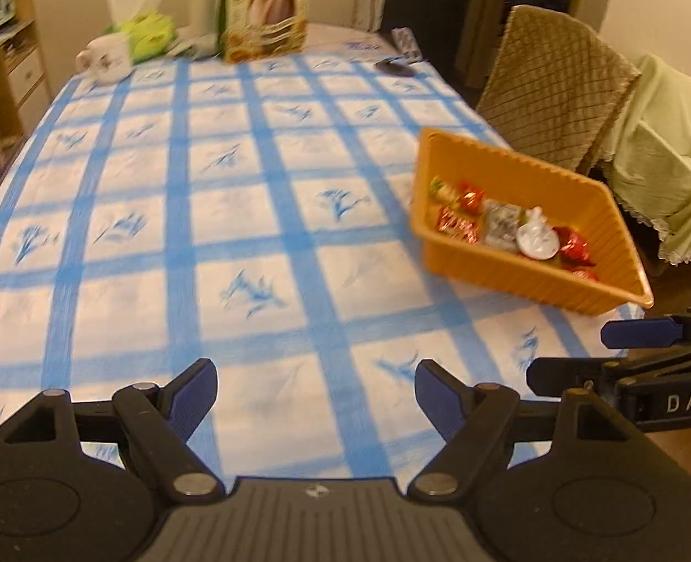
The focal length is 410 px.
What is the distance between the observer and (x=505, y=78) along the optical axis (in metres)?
1.03

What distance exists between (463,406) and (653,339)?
0.644 ft

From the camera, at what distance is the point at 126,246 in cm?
37.5

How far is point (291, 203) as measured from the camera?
45.0 cm

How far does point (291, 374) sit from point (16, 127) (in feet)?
4.47

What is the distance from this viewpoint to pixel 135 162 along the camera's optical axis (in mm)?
470

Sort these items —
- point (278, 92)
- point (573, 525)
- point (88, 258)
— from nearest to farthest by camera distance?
point (573, 525) < point (88, 258) < point (278, 92)

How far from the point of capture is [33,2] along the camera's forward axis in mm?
896

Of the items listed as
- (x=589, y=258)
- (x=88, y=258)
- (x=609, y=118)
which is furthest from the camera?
(x=609, y=118)

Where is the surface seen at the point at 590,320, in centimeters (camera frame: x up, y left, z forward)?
(-4.5, -27.2, 40.0)

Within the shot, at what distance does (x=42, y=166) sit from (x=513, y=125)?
1.13 m

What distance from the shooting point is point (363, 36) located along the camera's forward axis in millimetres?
935

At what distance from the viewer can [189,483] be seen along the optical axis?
0.193ft

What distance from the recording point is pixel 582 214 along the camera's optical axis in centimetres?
49.2

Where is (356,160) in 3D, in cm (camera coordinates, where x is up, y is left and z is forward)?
(15.8, -1.6, 52.7)

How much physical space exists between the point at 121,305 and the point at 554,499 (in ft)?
1.19

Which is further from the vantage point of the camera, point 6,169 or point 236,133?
point 6,169

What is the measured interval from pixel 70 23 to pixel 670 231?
2673 millimetres

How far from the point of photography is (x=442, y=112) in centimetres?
67.4

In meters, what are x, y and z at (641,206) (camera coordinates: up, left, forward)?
(0.347, -1.481, 1.647)

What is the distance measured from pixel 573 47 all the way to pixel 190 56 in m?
0.92

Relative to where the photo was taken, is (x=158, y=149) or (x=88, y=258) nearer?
(x=88, y=258)

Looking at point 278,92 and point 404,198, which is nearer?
point 404,198
